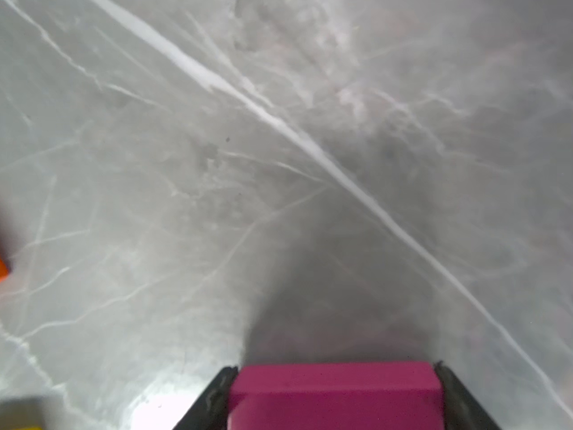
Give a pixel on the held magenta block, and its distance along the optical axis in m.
(x=334, y=416), 0.077 meters
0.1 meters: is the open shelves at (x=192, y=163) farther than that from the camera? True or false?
I can't spot any open shelves.
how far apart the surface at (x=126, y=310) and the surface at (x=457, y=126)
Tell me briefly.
Roughly 0.125 meters.
